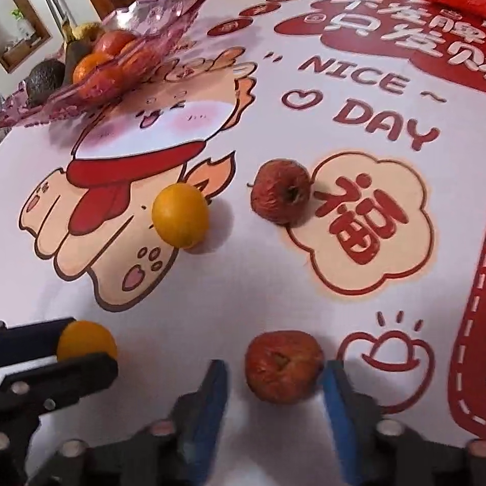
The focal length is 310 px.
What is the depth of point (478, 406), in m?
0.114
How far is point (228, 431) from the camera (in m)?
0.130
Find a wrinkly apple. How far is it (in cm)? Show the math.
Location: (283, 367)
Endpoints: (244, 366), (321, 369)
Size in pixels = sqrt((321 - 244)**2 + (369 - 366)**2) = 77 px
Real size ~ 3.0 cm
Depth = focal length * real size / size in pixels = 310 * 3.0 / 77 = 12.1 cm
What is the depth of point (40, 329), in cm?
11.9
